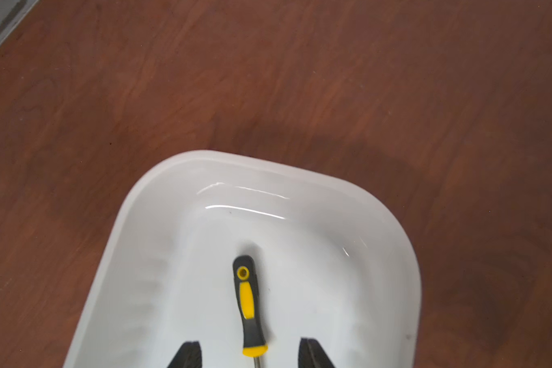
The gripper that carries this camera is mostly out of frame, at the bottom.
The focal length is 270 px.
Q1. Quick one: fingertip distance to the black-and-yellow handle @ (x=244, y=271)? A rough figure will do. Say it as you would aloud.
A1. ten centimetres

